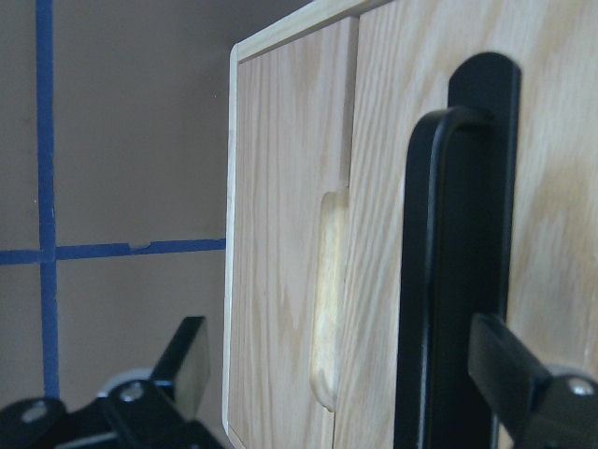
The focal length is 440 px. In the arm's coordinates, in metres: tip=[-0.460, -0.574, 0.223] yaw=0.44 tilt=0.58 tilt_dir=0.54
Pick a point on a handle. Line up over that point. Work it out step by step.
Handle: pixel (324, 360)
Spot straight below the gripper: (170, 235)
Offset right in the image ≈ 0.047 m
Offset up in the image ≈ -0.057 m
Image right, in the arm's axes = (cos(yaw), sin(yaw)) = (cos(0.44), sin(0.44)) = (0.905, 0.426)
Image up, in the arm's axes = (-sin(yaw), cos(yaw)) = (-0.426, 0.905)
Move = offset right × image right + offset up × image up = 0.047 × (0.905, 0.426) + (-0.057) × (-0.426, 0.905) = (0.067, -0.032) m
New position = tip + move = (-0.460, -0.574) + (0.067, -0.032) = (-0.393, -0.606) m
Distance to move = √(0.067² + (-0.032)²) = 0.074 m
Lined up before the move (within 0.02 m)? 0.074 ≥ 0.02, so no
